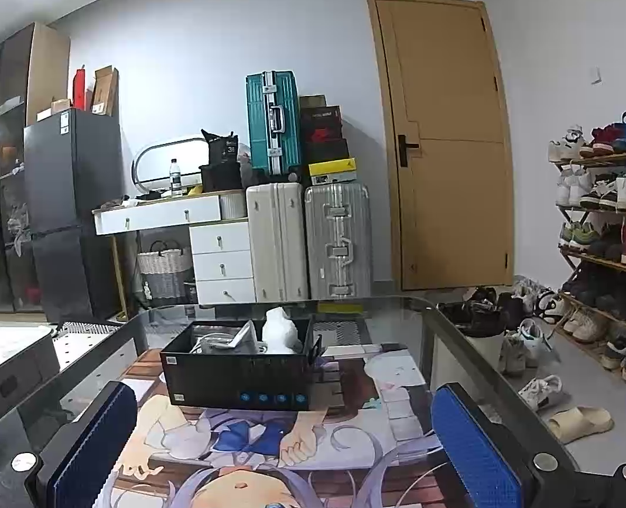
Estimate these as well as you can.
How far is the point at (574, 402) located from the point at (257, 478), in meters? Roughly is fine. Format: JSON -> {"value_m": 1.19}
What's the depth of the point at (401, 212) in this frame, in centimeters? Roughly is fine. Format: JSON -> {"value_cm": 236}
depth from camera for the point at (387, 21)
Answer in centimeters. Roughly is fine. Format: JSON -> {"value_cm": 214}
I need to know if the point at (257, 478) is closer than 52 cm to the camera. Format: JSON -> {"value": true}
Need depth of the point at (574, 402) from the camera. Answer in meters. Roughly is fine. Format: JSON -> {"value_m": 0.91}
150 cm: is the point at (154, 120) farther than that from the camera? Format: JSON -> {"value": true}
